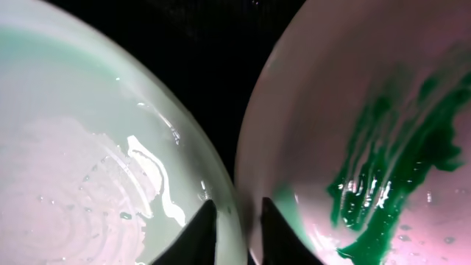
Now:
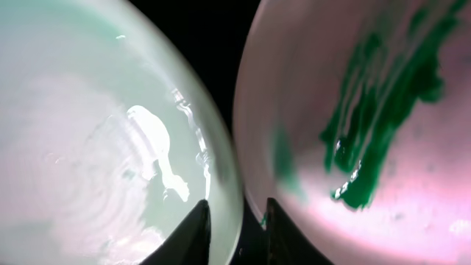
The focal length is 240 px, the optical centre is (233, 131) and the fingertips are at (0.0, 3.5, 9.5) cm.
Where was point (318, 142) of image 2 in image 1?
[324, 194]
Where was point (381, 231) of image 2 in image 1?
out of view
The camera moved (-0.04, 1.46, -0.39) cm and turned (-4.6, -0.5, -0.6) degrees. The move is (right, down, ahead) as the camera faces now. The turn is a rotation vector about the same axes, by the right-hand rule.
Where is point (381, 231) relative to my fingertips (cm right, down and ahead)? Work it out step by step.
Same point in image 1: out of view, so can't triangulate
Estimated depth: about 10.8 cm
Right of the camera: about 6.8 cm
Down from the camera: about 4.6 cm
Offset = (right, down, depth) - fingertips = (6.8, 4.6, 10.8) - (0.0, 3.5, 9.5) = (6.8, 1.1, 1.3) cm
Between the fingers? no
